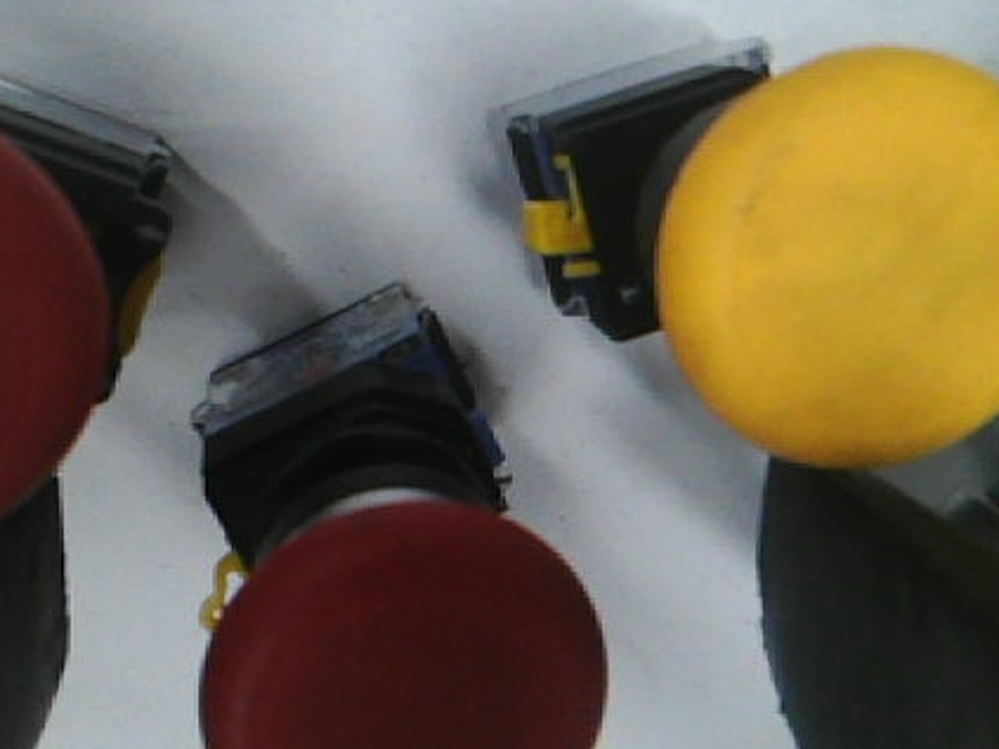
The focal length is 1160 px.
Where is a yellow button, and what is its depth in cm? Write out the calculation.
Pixel: (870, 230)
Edge pixels: (791, 74), (949, 443)
Size in pixels = sqrt((949 - 791)**2 + (443 - 74)**2) = 401 px
Physical size ~ 3.7 cm
Depth = focal length * physical size / size in pixels = 1160 * 3.7 / 401 = 10.7 cm
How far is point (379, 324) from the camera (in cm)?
15.9
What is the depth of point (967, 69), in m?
0.101
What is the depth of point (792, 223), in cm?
10.0
